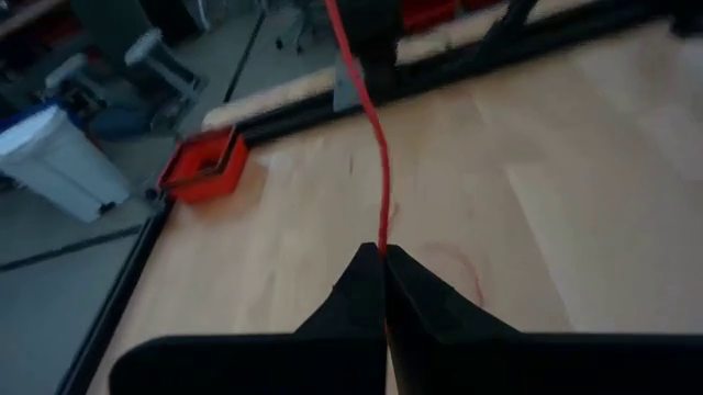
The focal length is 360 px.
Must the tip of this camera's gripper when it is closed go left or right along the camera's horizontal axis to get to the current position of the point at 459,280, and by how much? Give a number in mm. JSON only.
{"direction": "right", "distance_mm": 82}

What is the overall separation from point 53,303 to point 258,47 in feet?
8.184

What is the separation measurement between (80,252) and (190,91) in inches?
46.93

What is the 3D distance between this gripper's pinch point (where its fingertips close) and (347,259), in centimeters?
26.1

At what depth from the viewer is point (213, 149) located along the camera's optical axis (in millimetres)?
572

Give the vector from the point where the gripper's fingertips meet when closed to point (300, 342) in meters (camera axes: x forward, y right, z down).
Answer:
(-0.074, -0.015, -0.005)

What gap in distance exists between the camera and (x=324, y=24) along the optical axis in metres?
2.844

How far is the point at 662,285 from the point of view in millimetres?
250

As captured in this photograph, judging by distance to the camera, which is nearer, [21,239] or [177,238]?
[177,238]

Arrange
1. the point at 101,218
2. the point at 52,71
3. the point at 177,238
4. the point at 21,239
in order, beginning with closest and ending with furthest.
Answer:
1. the point at 177,238
2. the point at 101,218
3. the point at 21,239
4. the point at 52,71

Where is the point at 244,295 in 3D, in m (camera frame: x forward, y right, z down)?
(0.385, -0.119, 0.103)

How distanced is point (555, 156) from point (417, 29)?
60.59 inches

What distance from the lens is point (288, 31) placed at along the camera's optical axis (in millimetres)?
3221

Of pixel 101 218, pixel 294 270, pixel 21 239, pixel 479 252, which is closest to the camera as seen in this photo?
pixel 479 252

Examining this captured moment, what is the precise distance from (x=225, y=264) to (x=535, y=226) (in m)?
0.340

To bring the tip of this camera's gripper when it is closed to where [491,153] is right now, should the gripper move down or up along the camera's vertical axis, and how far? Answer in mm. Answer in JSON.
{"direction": "up", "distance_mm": 72}

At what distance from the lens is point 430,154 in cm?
42.7

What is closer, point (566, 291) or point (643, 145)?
point (566, 291)

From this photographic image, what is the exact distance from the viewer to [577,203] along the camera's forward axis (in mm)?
315

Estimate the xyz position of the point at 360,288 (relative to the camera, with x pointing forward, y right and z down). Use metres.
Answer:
(0.075, 0.001, 0.019)

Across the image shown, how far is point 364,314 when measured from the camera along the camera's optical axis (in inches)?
2.53

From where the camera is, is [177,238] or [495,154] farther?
[177,238]

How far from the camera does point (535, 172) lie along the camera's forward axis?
1.159ft

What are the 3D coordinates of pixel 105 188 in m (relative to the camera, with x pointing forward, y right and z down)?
(2.212, -1.556, -0.077)

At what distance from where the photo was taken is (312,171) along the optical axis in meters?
0.487

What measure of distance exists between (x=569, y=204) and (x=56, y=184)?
102.54 inches

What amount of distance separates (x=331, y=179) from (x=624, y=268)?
315 millimetres
